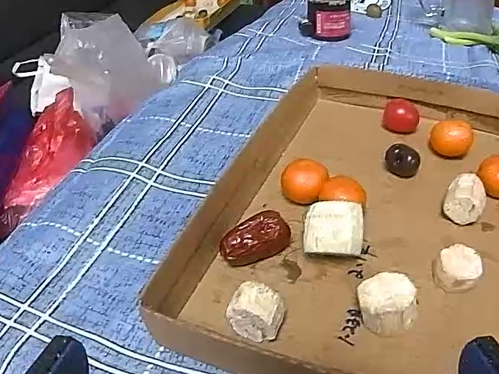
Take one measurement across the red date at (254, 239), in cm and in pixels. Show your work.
Real size: about 4.4 cm
Edges: (222, 256), (287, 223)
Size in pixels = sqrt((287 - 222)^2 + (256 - 223)^2) = 73 px
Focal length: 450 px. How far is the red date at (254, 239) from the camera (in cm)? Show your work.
Depth = focal length * real size / size in pixels = 450 * 4.4 / 73 = 27.1 cm
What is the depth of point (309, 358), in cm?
22.7
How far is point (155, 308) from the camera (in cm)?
23.0
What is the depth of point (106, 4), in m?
1.154
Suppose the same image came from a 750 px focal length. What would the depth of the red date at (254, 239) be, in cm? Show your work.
Depth = focal length * real size / size in pixels = 750 * 4.4 / 73 = 45.2 cm
